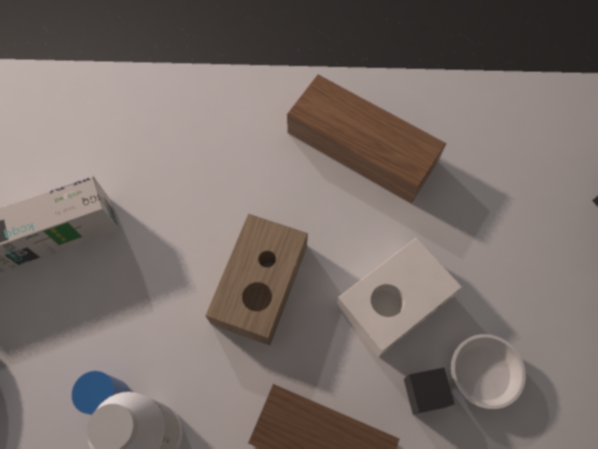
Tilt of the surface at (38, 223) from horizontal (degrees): 0
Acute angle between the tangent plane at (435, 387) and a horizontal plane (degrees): 0
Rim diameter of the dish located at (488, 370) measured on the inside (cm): 5.6
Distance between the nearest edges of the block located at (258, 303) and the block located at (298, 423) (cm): 3.7
